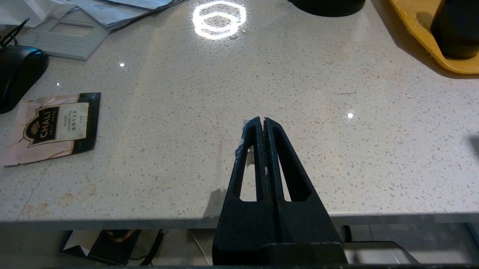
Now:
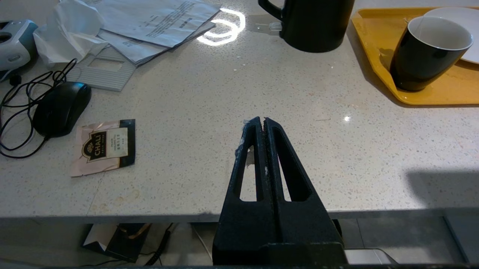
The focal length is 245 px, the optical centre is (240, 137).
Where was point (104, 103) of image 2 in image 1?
[64, 74]
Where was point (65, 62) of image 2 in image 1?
[17, 25]
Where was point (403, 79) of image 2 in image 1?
[448, 43]
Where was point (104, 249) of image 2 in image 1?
[86, 254]
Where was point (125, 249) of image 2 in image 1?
[112, 254]
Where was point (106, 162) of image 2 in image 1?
[54, 147]
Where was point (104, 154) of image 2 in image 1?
[52, 136]
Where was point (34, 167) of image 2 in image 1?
out of view
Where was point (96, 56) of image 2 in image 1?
[60, 20]
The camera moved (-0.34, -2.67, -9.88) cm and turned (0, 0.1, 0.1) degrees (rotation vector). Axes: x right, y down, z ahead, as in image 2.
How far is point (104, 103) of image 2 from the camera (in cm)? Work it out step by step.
Same point in image 1: (64, 74)
Lens distortion: small
With the camera's turn undone = (64, 74) rotated by (0, -0.1, -0.1) degrees = (63, 74)
Parallax in x = 63 - 104 = -41 px
Pixels from centre = 63 - 240 = -177 px
Depth = (focal length · move right - pixels from centre · move ahead) / parallax = (245 · (-0.34) - (-177) · (-9.88)) / (-41) = (-83.3 - 1748.76) / (-41) = -1832.06 / (-41) = 44.7 cm
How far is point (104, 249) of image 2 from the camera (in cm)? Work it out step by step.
Same point in image 1: (86, 254)
Lens distortion: small
With the camera's turn undone = (86, 254) rotated by (0, -0.1, -0.1) degrees = (86, 254)
Parallax in x = 86 - 104 = -18 px
Pixels from centre = 86 - 240 = -154 px
Depth = (focal length · move right - pixels from centre · move ahead) / parallax = (245 · (-0.34) - (-154) · (-9.88)) / (-18) = (-83.3 - 1521.52) / (-18) = -1604.82 / (-18) = 89.2 cm
